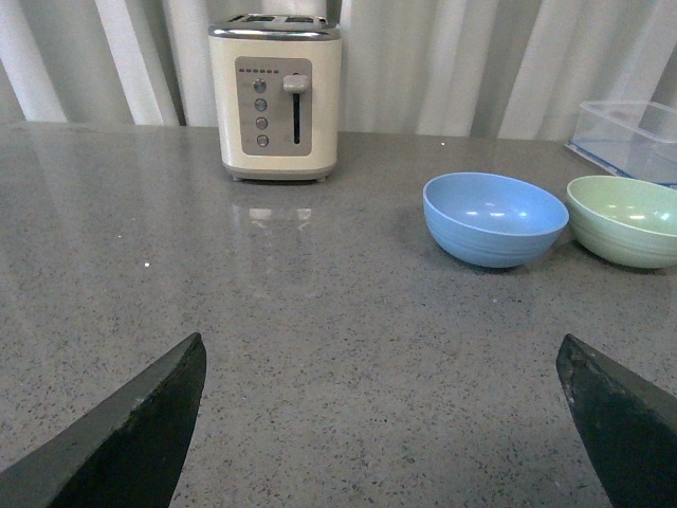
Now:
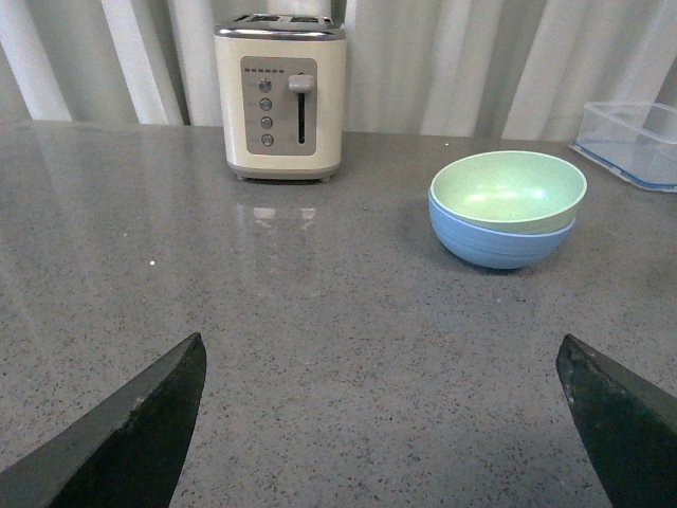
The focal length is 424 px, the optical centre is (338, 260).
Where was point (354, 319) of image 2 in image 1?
[350, 320]
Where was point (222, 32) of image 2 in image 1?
[217, 32]
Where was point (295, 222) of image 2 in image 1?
[291, 223]
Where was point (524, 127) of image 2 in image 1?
[520, 126]
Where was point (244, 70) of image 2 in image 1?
[239, 70]
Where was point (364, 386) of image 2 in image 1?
[359, 388]
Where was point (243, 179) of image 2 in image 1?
[239, 180]
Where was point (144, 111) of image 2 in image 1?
[139, 112]
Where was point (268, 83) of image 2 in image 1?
[262, 83]
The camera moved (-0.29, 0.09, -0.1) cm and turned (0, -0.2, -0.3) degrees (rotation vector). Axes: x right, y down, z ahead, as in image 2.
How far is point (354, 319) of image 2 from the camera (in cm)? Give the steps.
In image 1: (350, 320)
Lens distortion: small
With the camera's turn undone = (350, 320) rotated by (0, 0.2, 0.3) degrees = (351, 320)
Shift in x = 351 − 354 = -3 px, too small to triangulate
Estimated depth ≈ 33.3 cm
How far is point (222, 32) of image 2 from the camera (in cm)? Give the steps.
In image 1: (217, 32)
Lens distortion: small
With the camera's turn undone = (217, 32) rotated by (0, 0.2, 0.3) degrees = (220, 32)
Shift in x = 220 − 222 = -2 px, too small to triangulate
Estimated depth ≈ 45.4 cm
